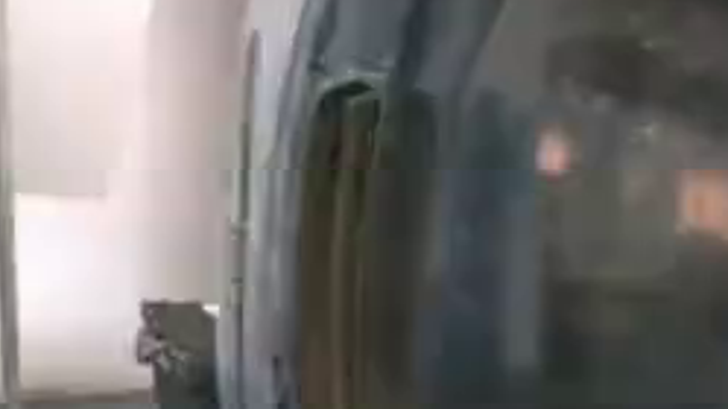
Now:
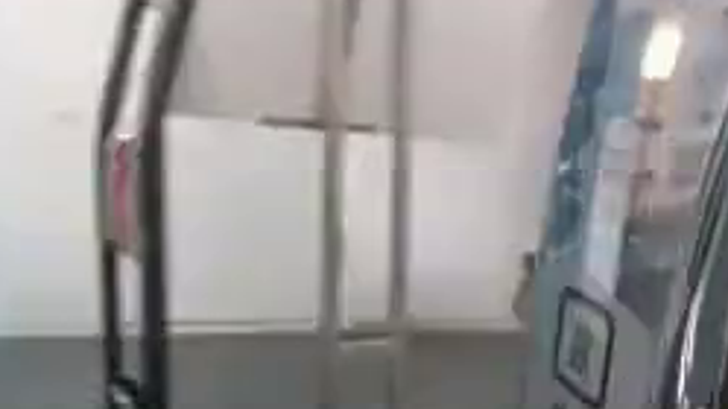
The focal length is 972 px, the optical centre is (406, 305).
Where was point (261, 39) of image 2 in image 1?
out of view
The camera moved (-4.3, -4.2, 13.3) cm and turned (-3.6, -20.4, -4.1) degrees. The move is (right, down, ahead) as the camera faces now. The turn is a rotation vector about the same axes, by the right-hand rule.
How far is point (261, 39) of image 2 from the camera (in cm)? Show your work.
Same point in image 1: out of view, so can't triangulate
Depth ≈ 134.1 cm
